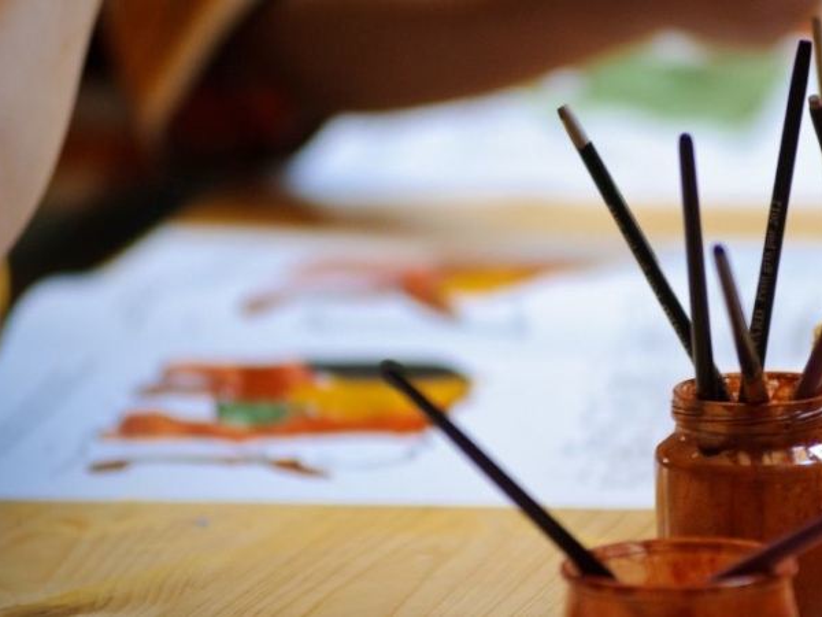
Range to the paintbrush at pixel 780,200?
approximately 0.86m
